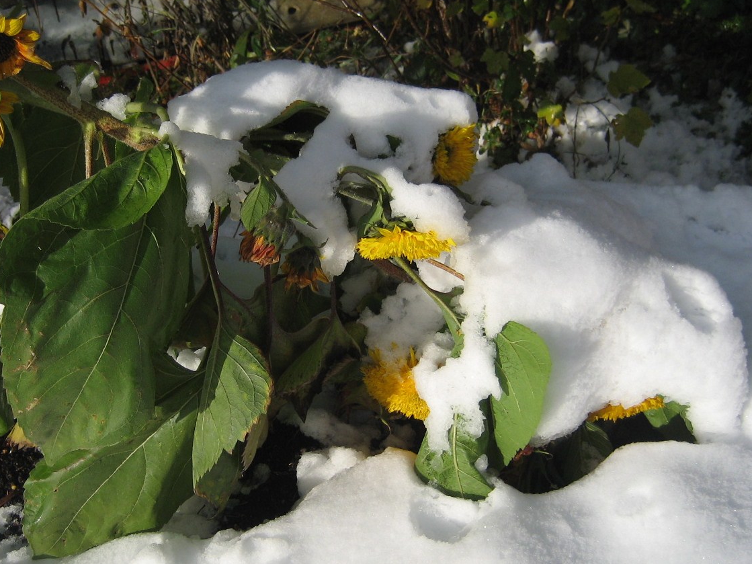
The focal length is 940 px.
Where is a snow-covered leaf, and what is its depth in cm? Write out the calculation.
Pixel: (89, 320)
Edge pixels: (44, 452), (137, 185)
Span in pixels = √((137 - 44)² + (452 - 185)²) = 283 px
True span ≈ 24.6 cm
Depth = focal length · true span / span in pixels = 940 · 24.6 / 283 = 81.7 cm
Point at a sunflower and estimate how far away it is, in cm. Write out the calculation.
Pixel: (403, 245)
Edge pixels: (358, 245), (454, 243)
Span in pixels = √((454 - 358)² + (245 - 243)²) = 96 px
True span ≈ 8.3 cm
Depth = focal length · true span / span in pixels = 940 · 8.3 / 96 = 81.3 cm
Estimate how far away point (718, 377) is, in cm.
90.9
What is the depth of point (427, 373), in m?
0.919
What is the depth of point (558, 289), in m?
0.888
